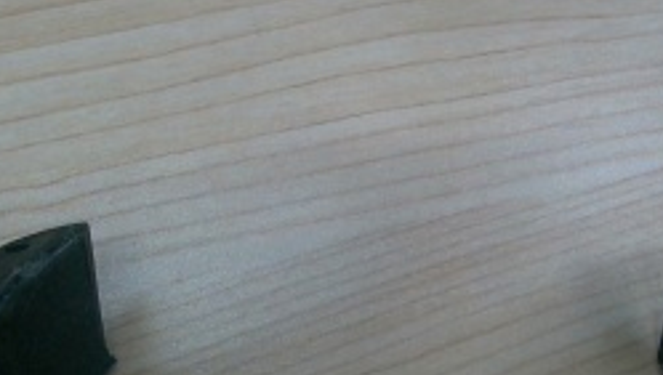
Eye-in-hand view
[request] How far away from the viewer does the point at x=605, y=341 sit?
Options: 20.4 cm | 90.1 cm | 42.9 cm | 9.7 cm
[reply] 9.7 cm
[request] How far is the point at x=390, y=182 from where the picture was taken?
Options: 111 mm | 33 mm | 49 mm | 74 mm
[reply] 111 mm
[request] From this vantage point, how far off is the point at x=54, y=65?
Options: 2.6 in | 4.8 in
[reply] 4.8 in
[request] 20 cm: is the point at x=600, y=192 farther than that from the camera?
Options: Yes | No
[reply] No
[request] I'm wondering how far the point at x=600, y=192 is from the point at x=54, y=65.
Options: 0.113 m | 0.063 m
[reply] 0.113 m
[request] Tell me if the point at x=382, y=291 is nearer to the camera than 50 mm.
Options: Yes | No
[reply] No
